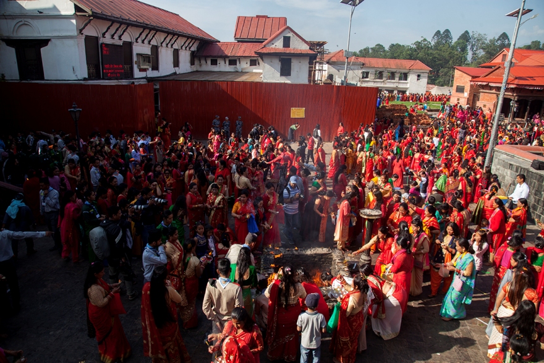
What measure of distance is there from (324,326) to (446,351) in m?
2.05

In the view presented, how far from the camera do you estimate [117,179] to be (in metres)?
7.43

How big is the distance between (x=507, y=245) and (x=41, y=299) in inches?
294

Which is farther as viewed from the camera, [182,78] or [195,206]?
[182,78]

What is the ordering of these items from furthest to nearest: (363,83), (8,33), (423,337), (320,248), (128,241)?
(363,83)
(8,33)
(320,248)
(128,241)
(423,337)

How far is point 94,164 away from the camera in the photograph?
28.6ft

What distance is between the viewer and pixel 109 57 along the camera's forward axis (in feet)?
58.0

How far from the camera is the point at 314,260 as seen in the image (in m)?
7.36

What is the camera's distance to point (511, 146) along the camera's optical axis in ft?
38.1

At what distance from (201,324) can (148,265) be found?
131 centimetres

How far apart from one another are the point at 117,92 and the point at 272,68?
11.8 metres

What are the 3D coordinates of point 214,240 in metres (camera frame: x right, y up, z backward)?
(-0.96, -0.99, -5.78)

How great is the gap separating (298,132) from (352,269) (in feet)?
52.0

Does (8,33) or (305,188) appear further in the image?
(8,33)

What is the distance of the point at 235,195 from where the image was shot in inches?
355

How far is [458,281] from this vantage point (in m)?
5.10

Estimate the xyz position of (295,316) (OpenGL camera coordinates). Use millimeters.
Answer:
(294, -1667, -4250)

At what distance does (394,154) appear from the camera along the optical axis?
473 inches

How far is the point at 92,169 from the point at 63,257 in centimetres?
239

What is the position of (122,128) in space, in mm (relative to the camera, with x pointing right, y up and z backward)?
(-6999, 2492, -16109)

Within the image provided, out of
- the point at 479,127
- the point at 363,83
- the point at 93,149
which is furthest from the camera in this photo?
the point at 363,83

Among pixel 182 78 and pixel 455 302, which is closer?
pixel 455 302

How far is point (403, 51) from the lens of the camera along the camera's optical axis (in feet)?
253
